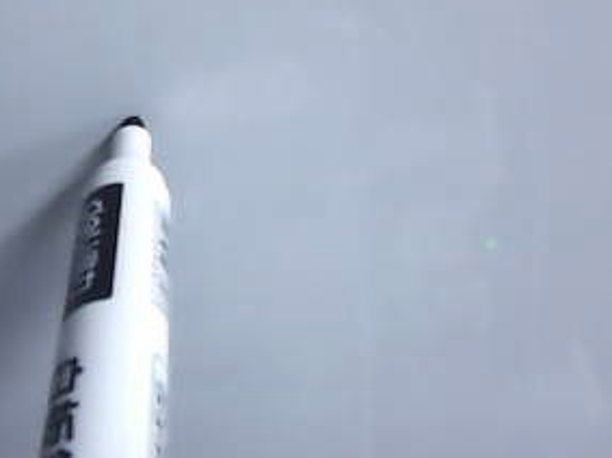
the whiteboard near (x=453, y=44) camera depth (cm) ... 17.8
point (x=46, y=42) camera depth (cm) ... 17.9
the marker pen near (x=111, y=348) camera depth (cm) ... 12.1
